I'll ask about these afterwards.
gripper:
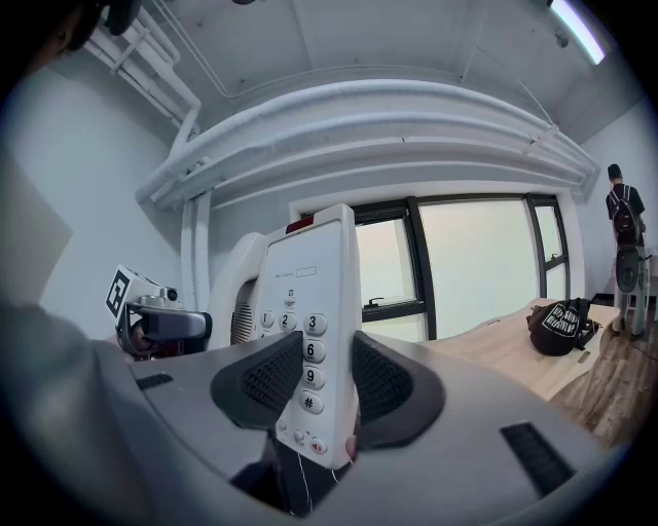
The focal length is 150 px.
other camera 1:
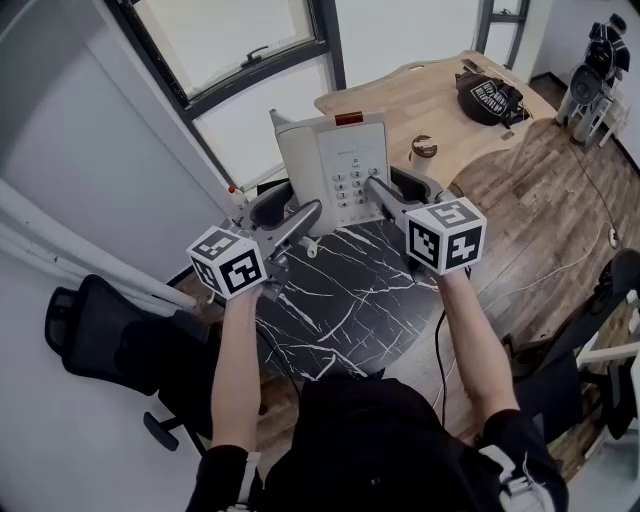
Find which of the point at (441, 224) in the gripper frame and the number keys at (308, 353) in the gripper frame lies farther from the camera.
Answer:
point at (441, 224) in the gripper frame
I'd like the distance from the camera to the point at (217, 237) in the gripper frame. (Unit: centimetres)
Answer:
111.1
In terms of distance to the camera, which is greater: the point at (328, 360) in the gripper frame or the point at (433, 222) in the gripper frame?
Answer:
point at (433, 222) in the gripper frame
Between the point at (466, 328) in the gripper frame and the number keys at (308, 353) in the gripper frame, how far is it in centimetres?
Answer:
163.3
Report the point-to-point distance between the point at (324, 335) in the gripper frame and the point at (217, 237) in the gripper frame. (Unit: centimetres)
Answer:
139.0
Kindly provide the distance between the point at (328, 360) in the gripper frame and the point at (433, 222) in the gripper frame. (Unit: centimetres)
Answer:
146.2
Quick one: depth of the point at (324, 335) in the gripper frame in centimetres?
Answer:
10.0
